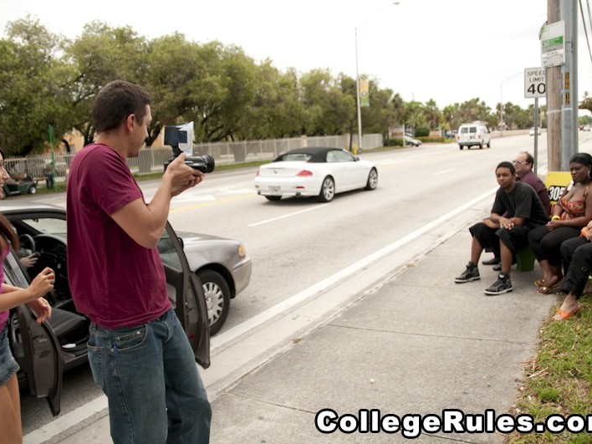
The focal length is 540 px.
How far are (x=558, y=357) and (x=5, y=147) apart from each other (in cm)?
2582

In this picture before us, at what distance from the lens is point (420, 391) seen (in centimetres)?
374

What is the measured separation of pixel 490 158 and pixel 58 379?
30.3m

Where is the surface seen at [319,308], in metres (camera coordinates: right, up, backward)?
(0.26, -0.94, -5.80)

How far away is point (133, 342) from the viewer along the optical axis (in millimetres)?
2147

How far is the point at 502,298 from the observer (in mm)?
5703

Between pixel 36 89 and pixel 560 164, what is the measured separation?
20.8 meters

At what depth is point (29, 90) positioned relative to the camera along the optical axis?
2183 cm

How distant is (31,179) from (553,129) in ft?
69.6

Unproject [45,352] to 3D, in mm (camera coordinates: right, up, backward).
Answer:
(-1486, -774, -3179)

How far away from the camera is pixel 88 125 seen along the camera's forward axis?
31.0 metres

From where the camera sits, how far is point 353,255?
8.28 metres

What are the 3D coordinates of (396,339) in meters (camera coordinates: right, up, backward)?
(0.88, -1.02, -4.73)

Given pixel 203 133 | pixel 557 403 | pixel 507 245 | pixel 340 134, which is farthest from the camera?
pixel 340 134

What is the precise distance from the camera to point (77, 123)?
27580mm

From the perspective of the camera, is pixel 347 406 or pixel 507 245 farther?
pixel 507 245

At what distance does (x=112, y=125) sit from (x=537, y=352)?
3.64 m

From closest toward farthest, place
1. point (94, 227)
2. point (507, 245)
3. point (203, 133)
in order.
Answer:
point (94, 227)
point (507, 245)
point (203, 133)

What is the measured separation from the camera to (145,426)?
2201mm

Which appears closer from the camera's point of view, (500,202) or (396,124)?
(500,202)

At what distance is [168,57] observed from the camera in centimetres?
2842

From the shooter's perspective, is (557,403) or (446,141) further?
(446,141)

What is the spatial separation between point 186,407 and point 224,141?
131 feet
